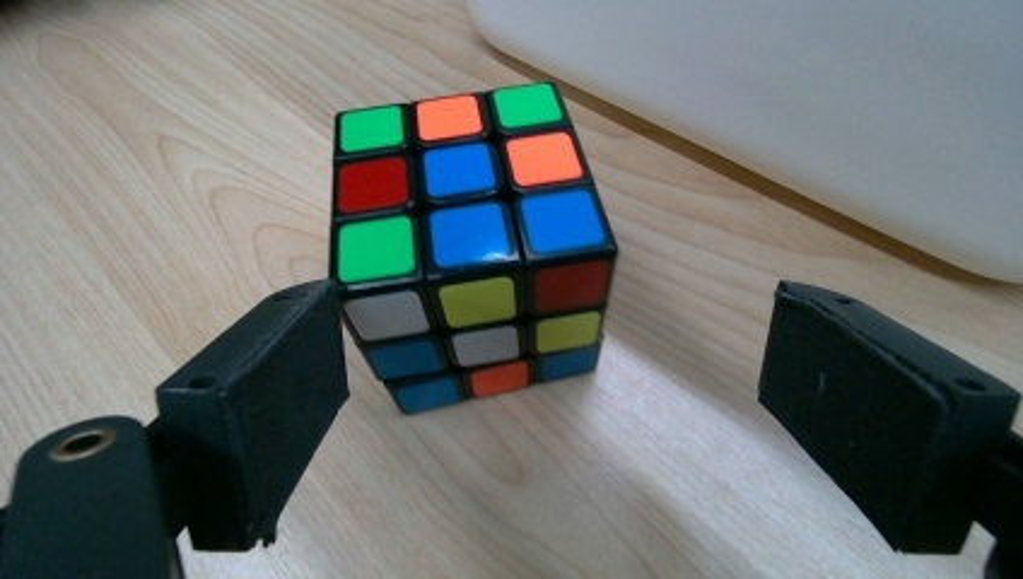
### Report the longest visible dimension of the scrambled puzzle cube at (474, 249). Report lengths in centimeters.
around 7.5 centimeters

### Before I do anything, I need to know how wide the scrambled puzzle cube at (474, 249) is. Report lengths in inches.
around 2.1 inches

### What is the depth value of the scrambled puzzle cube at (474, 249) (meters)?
around 0.101 meters

